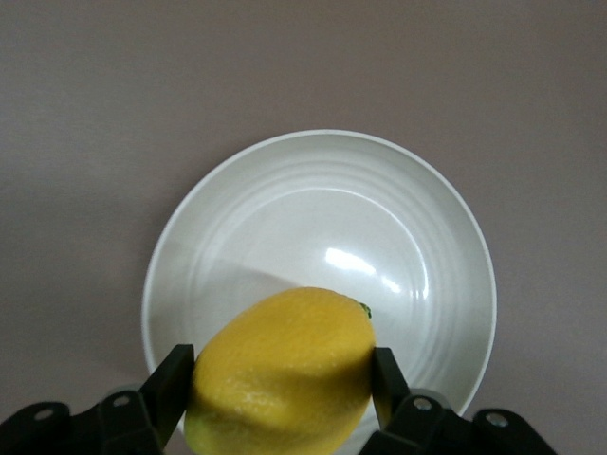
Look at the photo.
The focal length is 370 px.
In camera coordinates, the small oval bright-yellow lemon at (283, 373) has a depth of 126 mm.
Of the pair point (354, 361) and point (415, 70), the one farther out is point (415, 70).
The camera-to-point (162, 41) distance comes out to 211 mm.
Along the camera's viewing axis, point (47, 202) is 199 mm out.
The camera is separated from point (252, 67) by 220 mm.
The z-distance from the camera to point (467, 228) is 214 mm.
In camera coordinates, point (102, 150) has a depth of 204 mm.
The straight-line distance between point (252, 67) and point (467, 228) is 159 mm.
